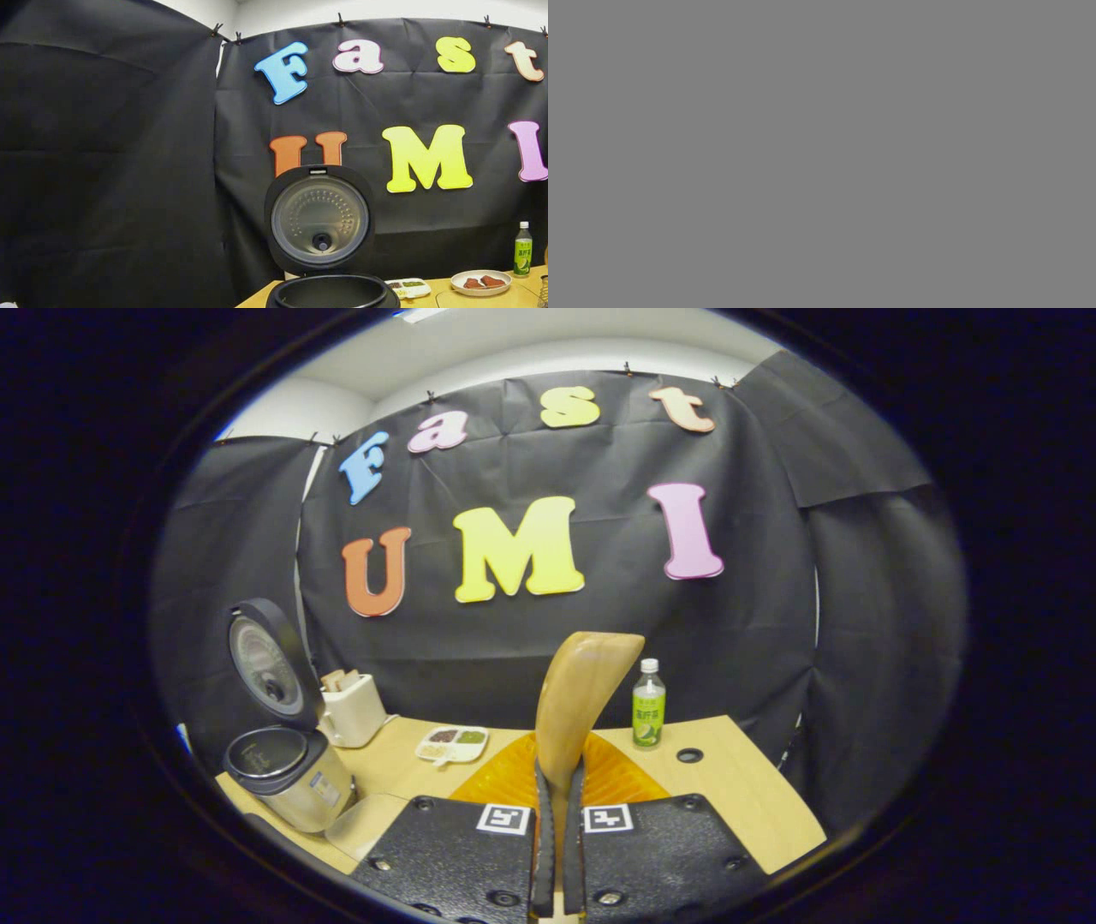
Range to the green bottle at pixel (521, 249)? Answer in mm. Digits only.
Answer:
497
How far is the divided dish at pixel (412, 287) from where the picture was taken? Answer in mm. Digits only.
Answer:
613
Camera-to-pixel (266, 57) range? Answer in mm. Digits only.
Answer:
1260
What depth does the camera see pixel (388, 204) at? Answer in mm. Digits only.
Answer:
902
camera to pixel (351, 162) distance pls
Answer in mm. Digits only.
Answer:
997
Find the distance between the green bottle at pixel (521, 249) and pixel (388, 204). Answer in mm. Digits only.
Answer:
521
